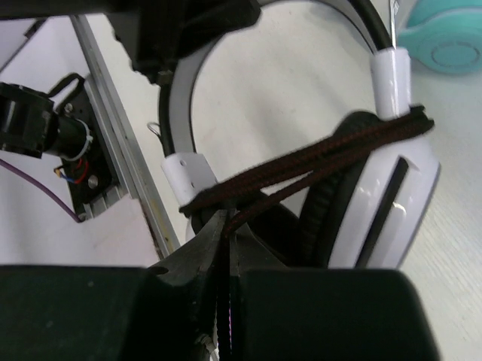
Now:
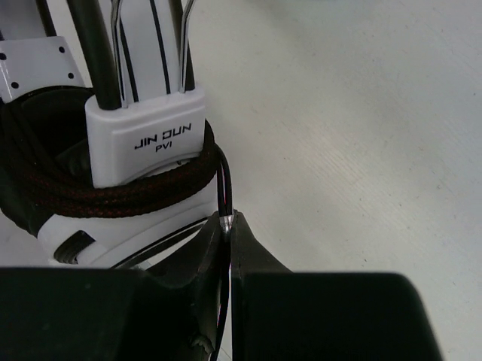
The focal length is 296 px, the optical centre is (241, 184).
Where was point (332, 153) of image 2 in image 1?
[435, 256]
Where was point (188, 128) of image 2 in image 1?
moved
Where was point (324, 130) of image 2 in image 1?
[429, 228]
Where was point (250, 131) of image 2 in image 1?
hidden
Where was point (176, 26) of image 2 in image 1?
moved
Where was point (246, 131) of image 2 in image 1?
hidden
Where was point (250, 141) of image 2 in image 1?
hidden
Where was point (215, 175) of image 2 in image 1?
moved
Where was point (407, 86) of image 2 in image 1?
out of view
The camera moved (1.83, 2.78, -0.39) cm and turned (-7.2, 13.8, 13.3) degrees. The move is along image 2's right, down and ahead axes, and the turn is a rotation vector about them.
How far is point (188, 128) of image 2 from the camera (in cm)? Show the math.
In image 1: it moved, so can't triangulate
Depth by eye ≈ 11.1 cm
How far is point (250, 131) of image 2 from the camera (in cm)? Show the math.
In image 1: hidden, so can't triangulate
Depth by eye ≈ 31.5 cm
